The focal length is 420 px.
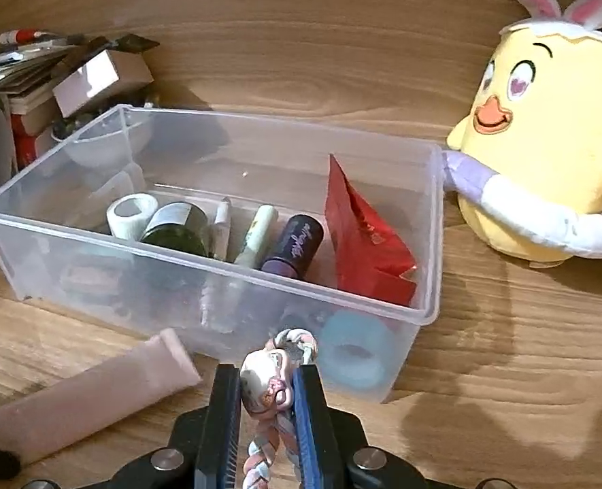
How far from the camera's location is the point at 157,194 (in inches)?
13.60

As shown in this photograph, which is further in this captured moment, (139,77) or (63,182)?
(139,77)

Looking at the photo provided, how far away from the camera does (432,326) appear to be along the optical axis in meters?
0.244

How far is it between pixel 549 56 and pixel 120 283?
0.941 ft

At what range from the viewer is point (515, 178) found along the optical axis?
0.761 ft

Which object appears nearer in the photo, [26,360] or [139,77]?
[26,360]

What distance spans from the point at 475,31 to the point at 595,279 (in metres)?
0.230

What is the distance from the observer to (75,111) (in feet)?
1.109

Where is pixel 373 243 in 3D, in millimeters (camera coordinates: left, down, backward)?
(-37, -1, -215)

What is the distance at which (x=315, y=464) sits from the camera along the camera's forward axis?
7.5 cm

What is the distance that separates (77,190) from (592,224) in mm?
351

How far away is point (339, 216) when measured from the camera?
0.271 meters

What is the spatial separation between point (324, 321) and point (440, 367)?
0.306 ft

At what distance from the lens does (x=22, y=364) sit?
0.206 m

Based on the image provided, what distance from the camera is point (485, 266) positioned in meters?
0.289

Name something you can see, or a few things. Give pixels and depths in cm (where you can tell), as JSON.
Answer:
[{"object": "braided pastel bracelet", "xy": [262, 476]}, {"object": "clear plastic bin", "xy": [215, 294]}, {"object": "yellow chick plush", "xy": [552, 151], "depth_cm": 21.7}]

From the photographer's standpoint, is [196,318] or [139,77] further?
[139,77]

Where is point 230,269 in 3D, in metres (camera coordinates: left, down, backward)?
(0.028, 0.010, -0.168)
